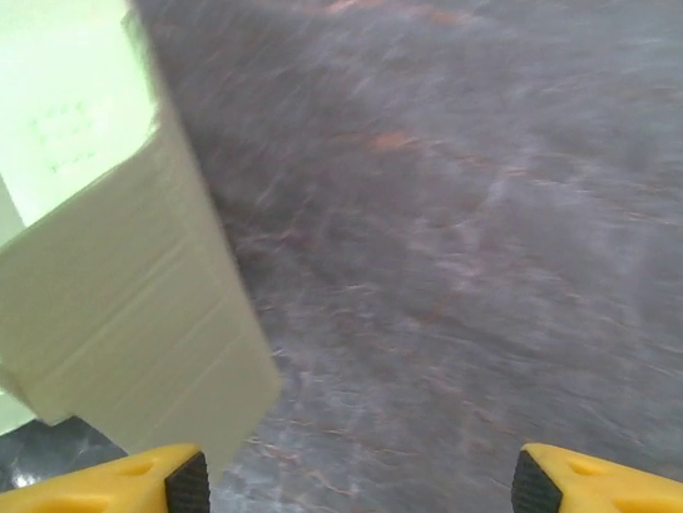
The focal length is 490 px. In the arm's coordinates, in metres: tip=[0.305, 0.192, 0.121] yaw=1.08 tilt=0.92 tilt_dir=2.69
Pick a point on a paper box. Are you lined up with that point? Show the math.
Paper box: at (112, 311)
Going straight down, the gripper lands at: (375, 498)
Gap right in the image ≈ -0.050 m
Gap up in the image ≈ 0.029 m
Image right, in the arm's axes = (cos(yaw), sin(yaw)) = (cos(1.08), sin(1.08)) = (0.471, 0.882)
Image up, in the arm's axes = (-sin(yaw), cos(yaw)) = (-0.882, 0.471)
Move = gap right × image right + gap up × image up = -0.050 × (0.471, 0.882) + 0.029 × (-0.882, 0.471) = (-0.049, -0.030) m
Goal = tip + move = (0.305, 0.192) + (-0.049, -0.030) = (0.256, 0.162) m
Length of the move = √((-0.049)² + (-0.030)²) = 0.057 m
Lined up (within 0.02 m)? 0.057 ≥ 0.02, so no
